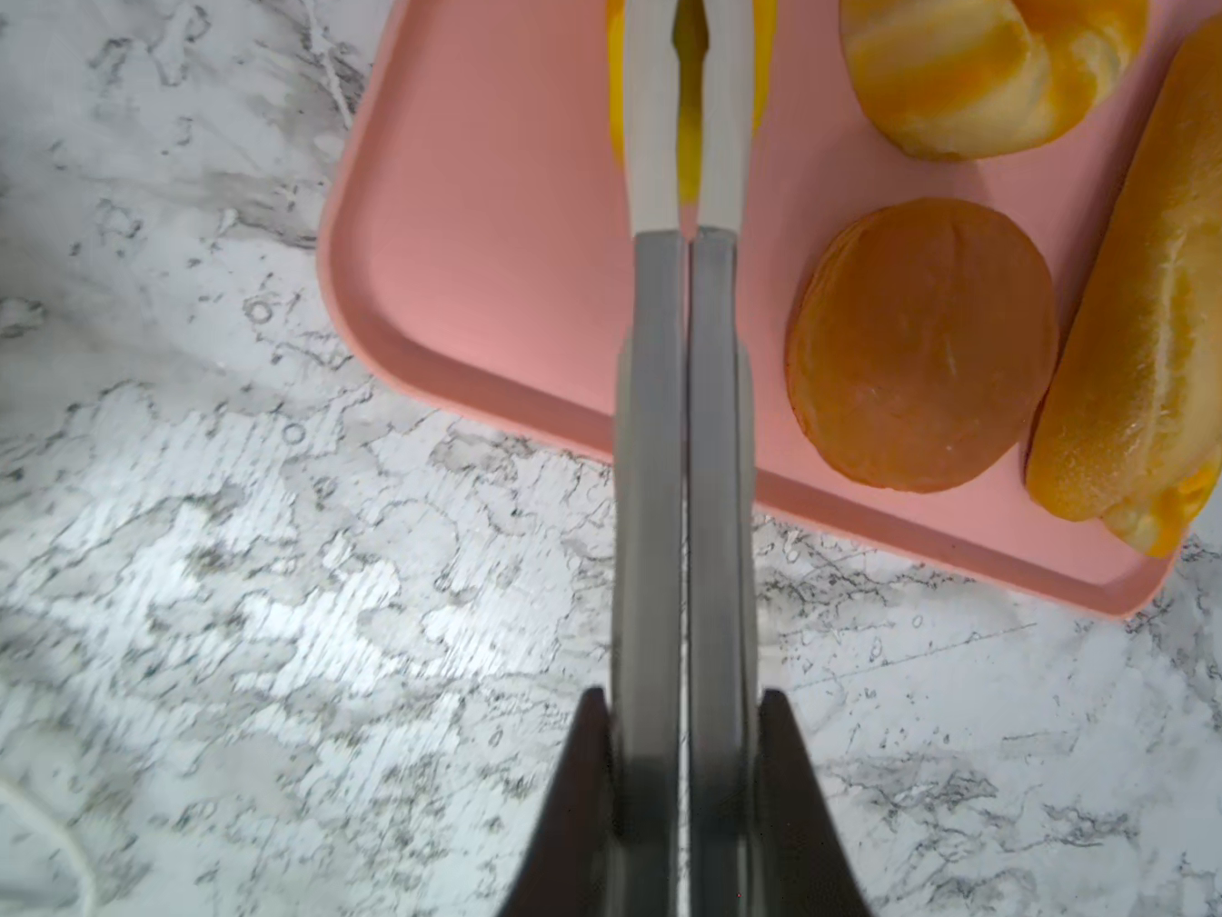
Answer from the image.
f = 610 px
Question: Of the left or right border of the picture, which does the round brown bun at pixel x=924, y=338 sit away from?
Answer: Left.

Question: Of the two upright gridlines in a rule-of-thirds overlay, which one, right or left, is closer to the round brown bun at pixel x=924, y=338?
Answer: Right.

